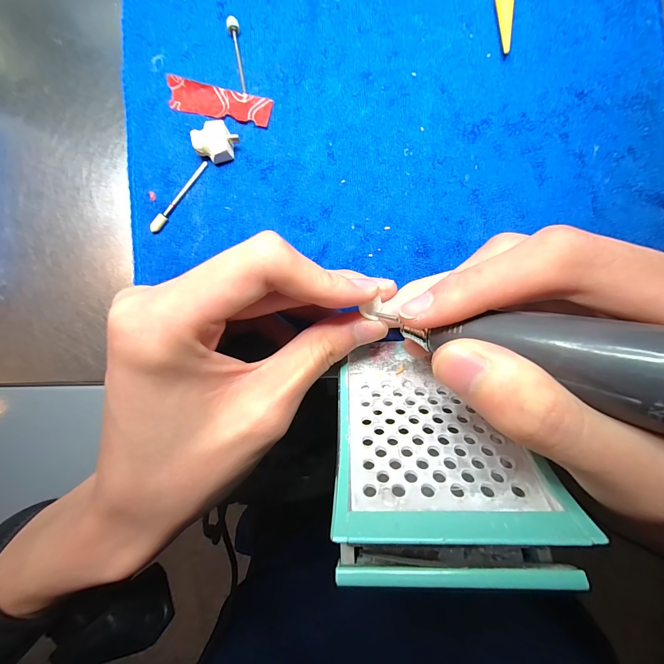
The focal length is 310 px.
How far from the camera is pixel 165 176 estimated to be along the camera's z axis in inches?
6.92

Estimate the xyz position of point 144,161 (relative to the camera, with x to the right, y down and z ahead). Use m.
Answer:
(-0.106, -0.096, 0.177)

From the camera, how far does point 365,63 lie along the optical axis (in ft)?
0.55

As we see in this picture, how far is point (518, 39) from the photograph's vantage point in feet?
0.52

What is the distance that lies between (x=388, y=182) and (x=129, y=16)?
7.19 inches

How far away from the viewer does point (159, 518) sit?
0.11m

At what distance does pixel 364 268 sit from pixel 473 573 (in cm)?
13.1

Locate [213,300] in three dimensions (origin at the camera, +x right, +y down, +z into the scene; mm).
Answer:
(-37, -10, 97)

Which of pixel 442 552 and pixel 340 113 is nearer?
pixel 442 552

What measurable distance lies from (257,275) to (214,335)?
0.03 metres

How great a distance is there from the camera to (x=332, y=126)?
16.8 cm

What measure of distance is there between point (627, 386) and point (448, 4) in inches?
8.15

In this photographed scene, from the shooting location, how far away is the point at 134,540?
118 mm

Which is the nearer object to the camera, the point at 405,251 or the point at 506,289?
the point at 506,289

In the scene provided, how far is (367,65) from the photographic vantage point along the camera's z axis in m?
0.17

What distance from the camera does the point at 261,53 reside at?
0.569 feet

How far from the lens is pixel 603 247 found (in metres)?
0.08

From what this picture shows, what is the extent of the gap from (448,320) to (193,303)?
0.258 feet

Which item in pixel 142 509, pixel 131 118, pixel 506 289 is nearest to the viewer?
pixel 506 289

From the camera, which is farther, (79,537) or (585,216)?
(585,216)

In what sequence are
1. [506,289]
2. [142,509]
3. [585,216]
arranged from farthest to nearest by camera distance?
[585,216] > [142,509] > [506,289]

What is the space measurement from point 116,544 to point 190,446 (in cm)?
5.4

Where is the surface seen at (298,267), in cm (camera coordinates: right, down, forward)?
(-1.1, -2.1, 10.4)
